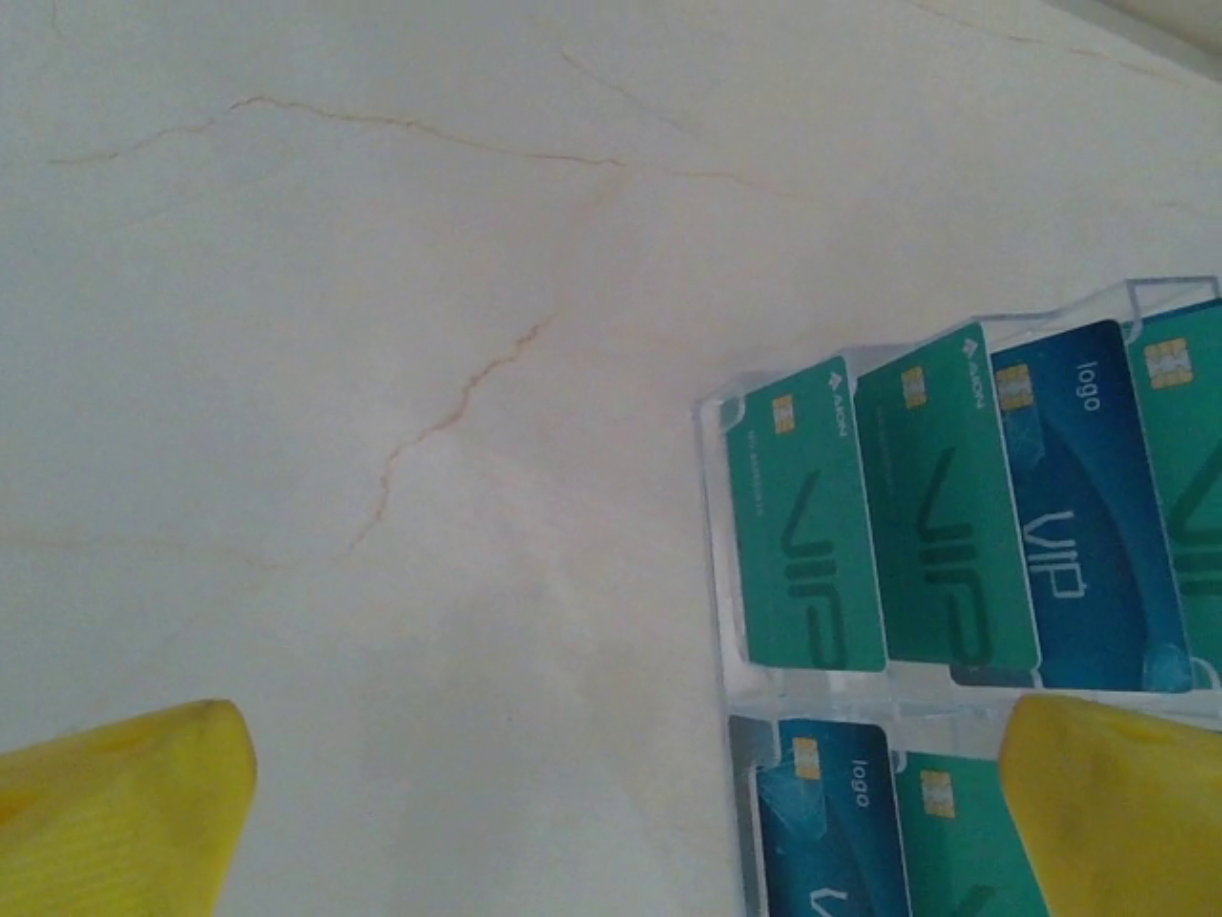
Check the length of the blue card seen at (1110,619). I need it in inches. Probably 3.3 inches.
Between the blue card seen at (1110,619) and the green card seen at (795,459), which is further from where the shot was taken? The green card is more distant.
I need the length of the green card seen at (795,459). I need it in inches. Around 3.3 inches, longest side.
